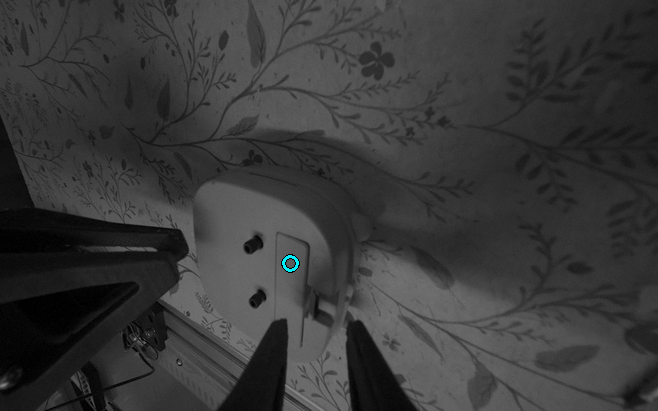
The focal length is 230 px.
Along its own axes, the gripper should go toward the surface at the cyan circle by 1.4 cm to the left and 1.7 cm up.
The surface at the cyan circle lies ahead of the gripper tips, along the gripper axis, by 2.0 cm.
